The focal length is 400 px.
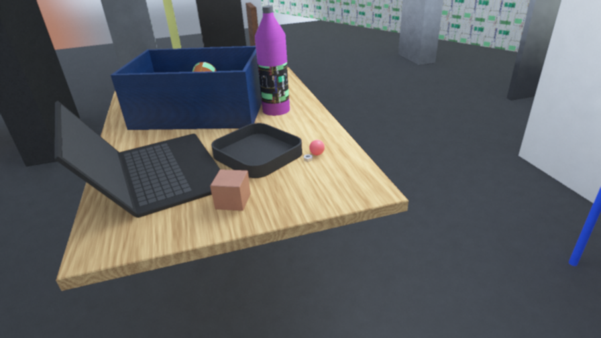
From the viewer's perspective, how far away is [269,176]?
3.076 feet

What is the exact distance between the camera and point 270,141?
1084 millimetres

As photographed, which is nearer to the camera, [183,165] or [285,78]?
[183,165]

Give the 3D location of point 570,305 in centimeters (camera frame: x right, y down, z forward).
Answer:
(91.7, 46.4, 135.3)

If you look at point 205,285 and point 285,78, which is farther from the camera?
point 205,285

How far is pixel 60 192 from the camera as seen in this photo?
2.101 m

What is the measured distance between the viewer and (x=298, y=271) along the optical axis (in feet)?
5.068

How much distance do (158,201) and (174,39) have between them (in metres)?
1.713

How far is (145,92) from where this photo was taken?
1.127m

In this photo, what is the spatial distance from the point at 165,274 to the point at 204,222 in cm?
88.5

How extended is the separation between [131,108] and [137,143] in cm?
11.7

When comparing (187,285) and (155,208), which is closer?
(155,208)

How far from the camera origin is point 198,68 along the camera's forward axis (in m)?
1.207

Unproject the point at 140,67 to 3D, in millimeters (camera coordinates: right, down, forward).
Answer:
(-506, -321, 1260)

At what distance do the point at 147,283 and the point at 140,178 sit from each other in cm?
75.5

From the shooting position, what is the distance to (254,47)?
128.9 centimetres

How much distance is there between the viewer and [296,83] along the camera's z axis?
4.826 ft

